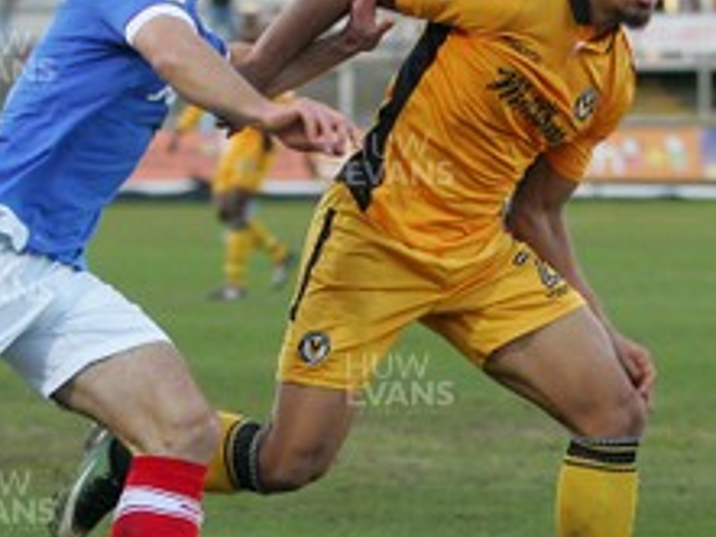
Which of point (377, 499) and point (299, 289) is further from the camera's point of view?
point (377, 499)

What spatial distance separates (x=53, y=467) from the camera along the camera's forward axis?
51.2 feet

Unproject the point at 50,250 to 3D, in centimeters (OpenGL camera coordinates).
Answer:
(-78, 5, -899)

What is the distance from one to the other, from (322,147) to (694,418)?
9.80 m

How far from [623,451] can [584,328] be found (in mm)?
357

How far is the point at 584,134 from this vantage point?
981 centimetres

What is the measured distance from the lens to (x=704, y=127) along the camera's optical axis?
52.2 m

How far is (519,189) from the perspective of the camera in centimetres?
1000

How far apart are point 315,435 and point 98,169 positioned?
113 centimetres

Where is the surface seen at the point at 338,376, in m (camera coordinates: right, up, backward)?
(-0.05, -0.30, -9.77)

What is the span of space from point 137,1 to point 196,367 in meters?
12.0

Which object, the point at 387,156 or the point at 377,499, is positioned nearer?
the point at 387,156

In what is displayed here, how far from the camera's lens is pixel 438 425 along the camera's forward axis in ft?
57.4

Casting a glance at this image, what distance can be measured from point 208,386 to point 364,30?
33.1ft

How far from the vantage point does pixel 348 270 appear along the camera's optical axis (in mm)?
9713

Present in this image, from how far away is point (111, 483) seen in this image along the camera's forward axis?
10.3 meters

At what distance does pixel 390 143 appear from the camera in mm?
9769

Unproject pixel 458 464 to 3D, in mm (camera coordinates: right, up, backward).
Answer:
(444, -866, -15644)

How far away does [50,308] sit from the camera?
8.95m

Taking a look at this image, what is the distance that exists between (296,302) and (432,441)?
686 cm
